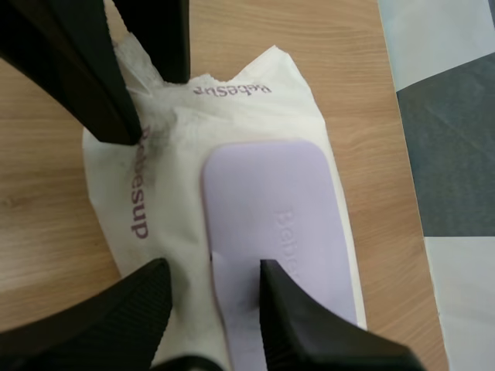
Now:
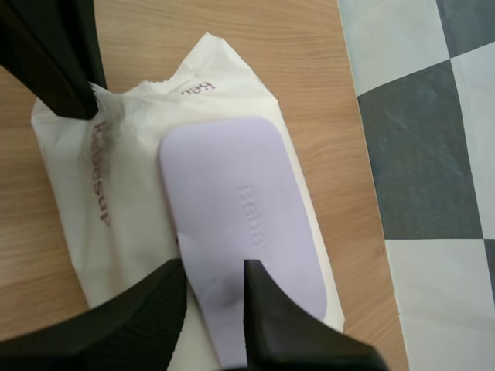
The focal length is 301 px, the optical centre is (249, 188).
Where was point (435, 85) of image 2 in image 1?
[482, 78]
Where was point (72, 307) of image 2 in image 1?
hidden
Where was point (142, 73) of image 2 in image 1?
[194, 66]
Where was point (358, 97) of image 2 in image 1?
[397, 92]
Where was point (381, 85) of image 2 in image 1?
[422, 80]
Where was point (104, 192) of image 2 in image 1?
moved
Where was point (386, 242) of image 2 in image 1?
[425, 239]
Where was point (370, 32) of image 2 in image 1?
[411, 27]
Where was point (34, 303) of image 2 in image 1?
[98, 280]
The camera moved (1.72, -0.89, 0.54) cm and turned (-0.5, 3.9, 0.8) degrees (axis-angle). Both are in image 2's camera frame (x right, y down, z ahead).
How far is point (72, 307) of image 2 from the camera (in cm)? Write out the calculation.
Match in image 1: hidden, so can't triangulate
Depth by eye ≈ 15.9 cm
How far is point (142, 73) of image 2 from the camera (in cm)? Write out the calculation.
Match in image 1: (194, 66)
Lens distortion: small
With the camera's turn undone = (194, 66) rotated by (0.5, -3.9, -0.8) degrees = (171, 62)
Shift in x = 171 - 142 = 29 px
Pixels from centre = 171 - 249 = -78 px
Depth = (focal length * move right - pixels from centre * move ahead) / shift = (301 * 1.72 - (-78) * 0.54) / 29 = (517.72 - (-42.12)) / 29 = 559.84 / 29 = 19.3 cm
